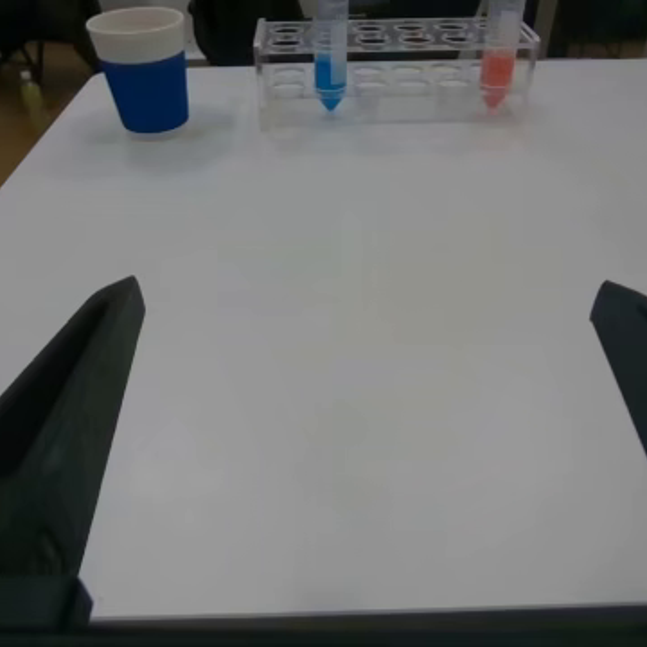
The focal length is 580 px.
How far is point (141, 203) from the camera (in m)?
0.423
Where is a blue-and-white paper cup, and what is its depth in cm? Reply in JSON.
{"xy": [139, 35], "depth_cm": 43.7}
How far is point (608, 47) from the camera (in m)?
2.919
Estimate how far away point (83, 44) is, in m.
2.398
